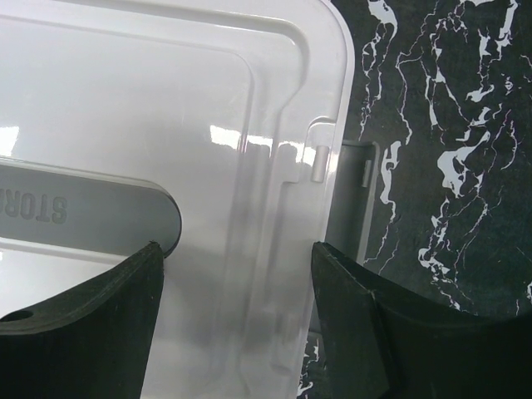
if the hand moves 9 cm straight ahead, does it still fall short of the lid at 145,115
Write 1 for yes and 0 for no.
0
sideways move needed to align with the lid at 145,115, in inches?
Left 1.2 in.
